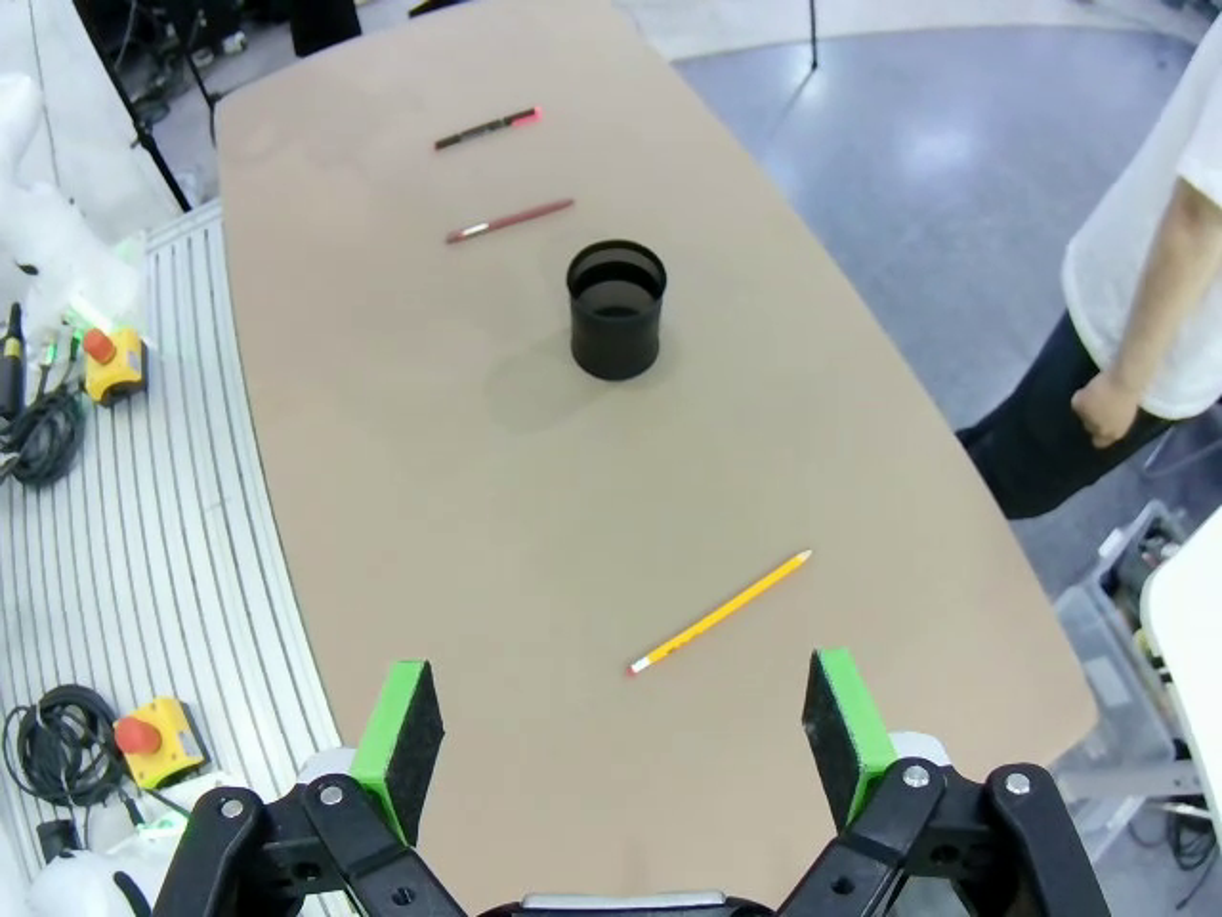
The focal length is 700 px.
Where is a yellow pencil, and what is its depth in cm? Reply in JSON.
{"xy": [795, 562], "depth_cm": 55.5}
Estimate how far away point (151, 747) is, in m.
0.54
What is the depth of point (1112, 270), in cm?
71.5
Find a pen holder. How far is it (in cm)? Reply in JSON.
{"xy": [617, 277], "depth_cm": 60.2}
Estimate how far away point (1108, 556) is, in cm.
133.9
